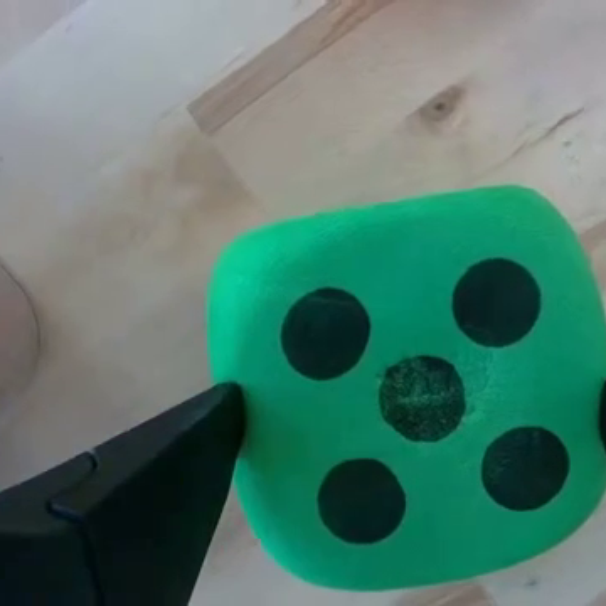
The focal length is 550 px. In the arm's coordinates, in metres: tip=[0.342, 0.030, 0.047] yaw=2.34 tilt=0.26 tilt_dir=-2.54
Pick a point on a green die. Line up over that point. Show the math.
Green die: pixel (411, 388)
Going straight down, the gripper lands at: (423, 403)
Offset right in the image ≈ -0.003 m
Offset up in the image ≈ 0.004 m
Image right, in the arm's axes = (cos(yaw), sin(yaw)) = (cos(2.34), sin(2.34)) = (-0.696, 0.718)
Image up, in the arm's axes = (-sin(yaw), cos(yaw)) = (-0.718, -0.696)
Move = offset right * image right + offset up * image up = -0.003 * (-0.696, 0.718) + 0.004 * (-0.718, -0.696) = (-0.001, -0.005) m
Goal = tip + move = (0.342, 0.030) + (-0.001, -0.005) = (0.341, 0.025) m
Distance to move = sqrt((-0.001)^2 + (-0.005)^2) = 0.005 m
Lined up already (within 0.02 m)? 0.005 < 0.02, so yes
